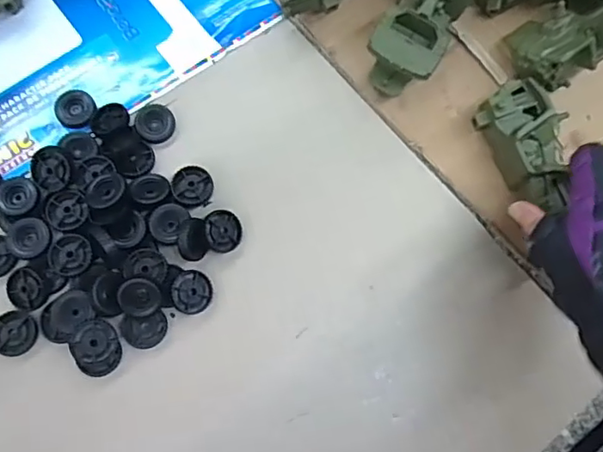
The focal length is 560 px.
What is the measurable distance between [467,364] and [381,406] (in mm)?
97

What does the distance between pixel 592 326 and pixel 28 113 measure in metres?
0.600

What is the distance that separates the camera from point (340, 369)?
576mm

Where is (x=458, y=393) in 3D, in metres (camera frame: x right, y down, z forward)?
(0.156, 0.167, 0.572)

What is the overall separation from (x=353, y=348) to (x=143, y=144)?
0.318 meters

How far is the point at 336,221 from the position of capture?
0.612m

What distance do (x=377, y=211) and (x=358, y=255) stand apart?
0.174ft

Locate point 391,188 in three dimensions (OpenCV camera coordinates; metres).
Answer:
(0.099, -0.041, 0.626)

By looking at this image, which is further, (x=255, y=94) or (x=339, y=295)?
(x=255, y=94)

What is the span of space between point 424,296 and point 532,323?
11.5 centimetres

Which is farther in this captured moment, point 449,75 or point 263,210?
point 449,75

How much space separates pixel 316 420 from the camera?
56.4 centimetres

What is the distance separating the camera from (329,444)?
0.559 metres

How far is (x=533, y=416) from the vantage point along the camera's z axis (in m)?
0.574

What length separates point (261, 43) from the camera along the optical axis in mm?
678

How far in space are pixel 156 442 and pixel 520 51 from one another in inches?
22.16

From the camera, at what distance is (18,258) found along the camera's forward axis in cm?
56.8

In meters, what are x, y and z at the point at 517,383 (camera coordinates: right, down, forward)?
(0.217, 0.159, 0.581)

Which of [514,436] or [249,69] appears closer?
[514,436]

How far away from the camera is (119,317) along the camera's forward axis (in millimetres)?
569

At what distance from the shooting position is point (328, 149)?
63.8cm
